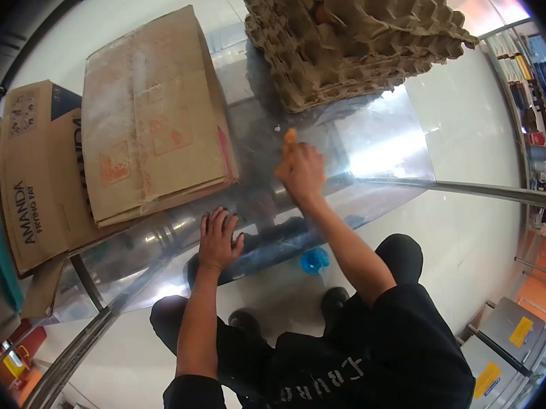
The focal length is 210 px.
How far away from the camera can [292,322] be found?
65.0 cm

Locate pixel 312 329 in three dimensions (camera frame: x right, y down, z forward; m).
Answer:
(0.145, 0.452, 0.648)

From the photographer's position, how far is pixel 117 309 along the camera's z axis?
0.475 m

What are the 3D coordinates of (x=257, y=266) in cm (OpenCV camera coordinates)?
(-4.0, 15.7, 51.3)

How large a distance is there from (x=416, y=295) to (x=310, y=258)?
371 mm

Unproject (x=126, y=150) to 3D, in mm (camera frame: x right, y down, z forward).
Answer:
(-241, -91, 274)

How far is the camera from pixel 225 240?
44.5cm

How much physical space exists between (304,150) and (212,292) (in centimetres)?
34.1

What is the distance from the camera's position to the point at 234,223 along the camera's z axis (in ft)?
1.482

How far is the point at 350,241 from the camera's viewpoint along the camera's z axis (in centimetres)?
34.8

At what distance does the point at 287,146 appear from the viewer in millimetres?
434

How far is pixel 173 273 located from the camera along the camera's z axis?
100.1 cm

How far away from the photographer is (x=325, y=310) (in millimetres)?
649

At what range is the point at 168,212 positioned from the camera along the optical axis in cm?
122.7

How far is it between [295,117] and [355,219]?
0.287 m
